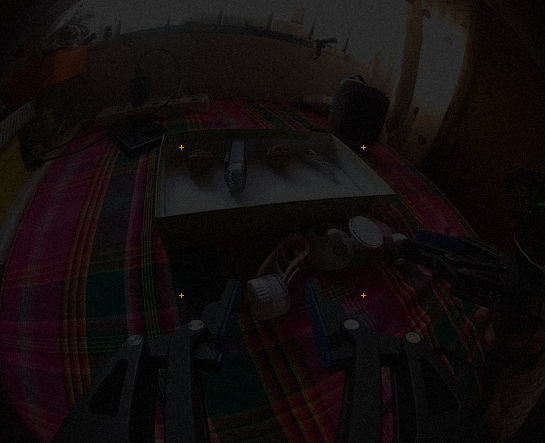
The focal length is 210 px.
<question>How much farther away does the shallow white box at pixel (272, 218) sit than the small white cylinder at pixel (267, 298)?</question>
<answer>Looks like 4.8 cm.</answer>
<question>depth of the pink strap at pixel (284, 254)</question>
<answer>That's 15.5 cm.</answer>
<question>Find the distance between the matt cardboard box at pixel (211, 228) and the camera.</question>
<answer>Around 14.8 cm.</answer>
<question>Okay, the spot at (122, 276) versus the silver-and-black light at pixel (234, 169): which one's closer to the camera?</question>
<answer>The spot at (122, 276) is in front.</answer>
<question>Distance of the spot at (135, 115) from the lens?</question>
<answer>Roughly 30.4 cm from the viewpoint.</answer>
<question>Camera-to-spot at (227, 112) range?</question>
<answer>About 38.9 cm from the camera.</answer>
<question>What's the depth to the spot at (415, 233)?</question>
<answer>Around 23.2 cm.</answer>
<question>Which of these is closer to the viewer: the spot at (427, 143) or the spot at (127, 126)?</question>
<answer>The spot at (127, 126), it seems.</answer>
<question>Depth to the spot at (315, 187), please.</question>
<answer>Close to 24.4 cm.</answer>
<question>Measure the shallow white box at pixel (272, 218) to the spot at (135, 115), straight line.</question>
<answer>It comes to 37.6 cm.</answer>
